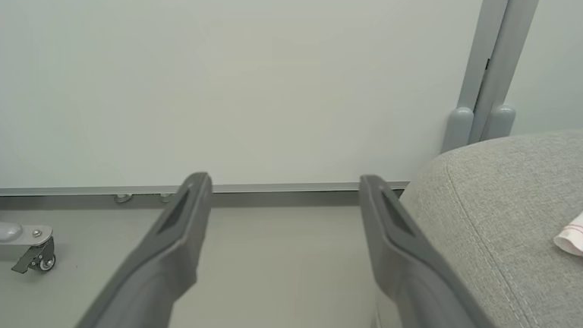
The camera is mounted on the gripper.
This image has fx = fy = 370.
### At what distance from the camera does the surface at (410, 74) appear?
60.2 cm, roughly.

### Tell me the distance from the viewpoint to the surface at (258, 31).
It's about 55.7 cm away.

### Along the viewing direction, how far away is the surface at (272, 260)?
Roughly 68.5 cm.

